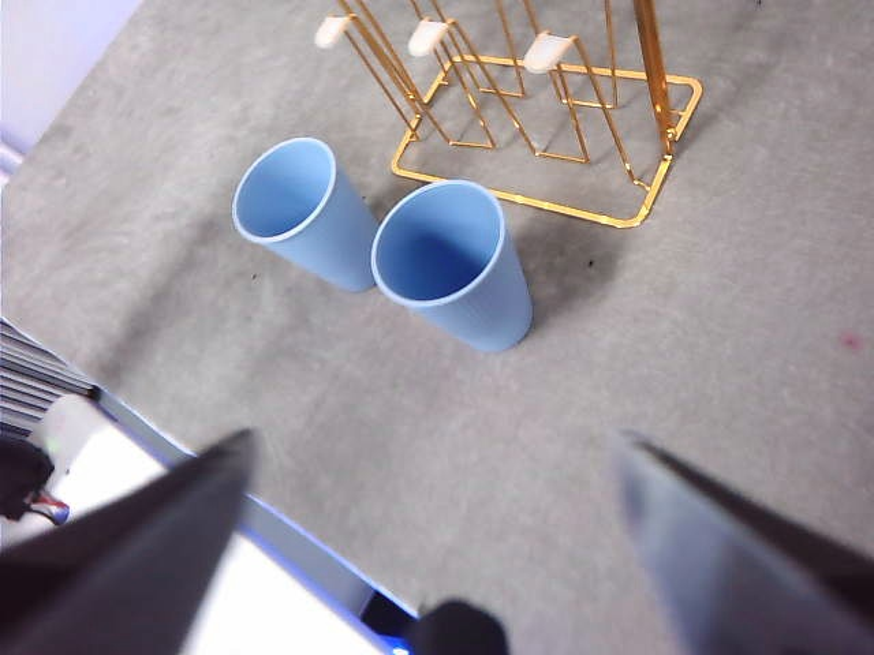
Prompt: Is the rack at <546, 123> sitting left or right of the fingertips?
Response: right

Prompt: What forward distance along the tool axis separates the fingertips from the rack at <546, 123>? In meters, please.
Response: 0.40

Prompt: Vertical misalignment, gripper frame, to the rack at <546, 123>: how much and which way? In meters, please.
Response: 0.04 up

